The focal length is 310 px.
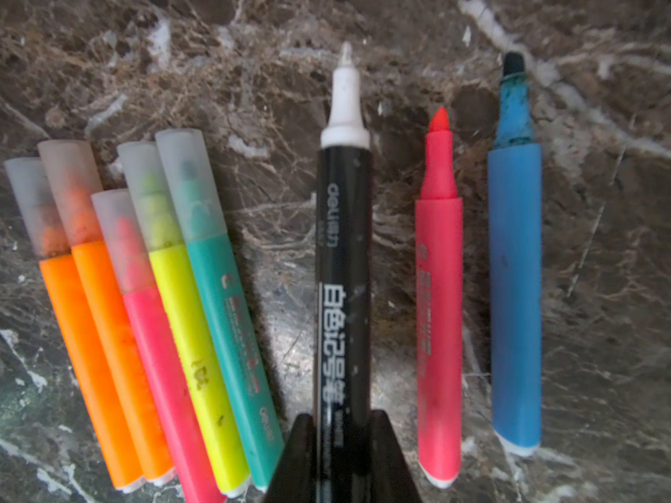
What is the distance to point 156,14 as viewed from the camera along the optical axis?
11.3 cm

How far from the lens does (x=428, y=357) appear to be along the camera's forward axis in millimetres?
106

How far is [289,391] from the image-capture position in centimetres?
13.2

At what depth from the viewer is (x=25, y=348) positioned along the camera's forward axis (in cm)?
14.8

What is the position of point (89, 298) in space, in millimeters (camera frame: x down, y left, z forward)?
(17, 95, 123)

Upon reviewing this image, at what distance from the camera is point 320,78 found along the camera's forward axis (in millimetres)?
109

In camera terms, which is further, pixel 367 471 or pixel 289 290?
pixel 289 290

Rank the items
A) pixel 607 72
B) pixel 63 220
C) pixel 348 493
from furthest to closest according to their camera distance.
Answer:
pixel 63 220 > pixel 607 72 > pixel 348 493

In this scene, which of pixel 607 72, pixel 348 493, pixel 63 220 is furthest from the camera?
pixel 63 220

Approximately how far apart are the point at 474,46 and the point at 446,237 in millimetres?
59

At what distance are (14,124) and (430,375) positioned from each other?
0.19 m

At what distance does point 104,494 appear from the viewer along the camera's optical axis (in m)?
0.16

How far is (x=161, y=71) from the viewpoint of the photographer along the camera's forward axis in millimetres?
117

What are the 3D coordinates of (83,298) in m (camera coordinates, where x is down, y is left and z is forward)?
(0.017, 0.099, 0.126)

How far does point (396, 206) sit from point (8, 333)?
18.5cm

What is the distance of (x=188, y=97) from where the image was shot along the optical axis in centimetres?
11.7

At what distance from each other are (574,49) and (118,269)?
171 millimetres

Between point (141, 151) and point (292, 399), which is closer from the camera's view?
point (141, 151)

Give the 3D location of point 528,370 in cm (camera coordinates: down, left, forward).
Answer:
(3.6, -6.3, 10.1)

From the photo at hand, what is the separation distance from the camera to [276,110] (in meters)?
0.11

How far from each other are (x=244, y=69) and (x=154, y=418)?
13.3 centimetres

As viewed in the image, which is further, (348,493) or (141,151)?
(141,151)

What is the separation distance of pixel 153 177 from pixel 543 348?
0.15 meters
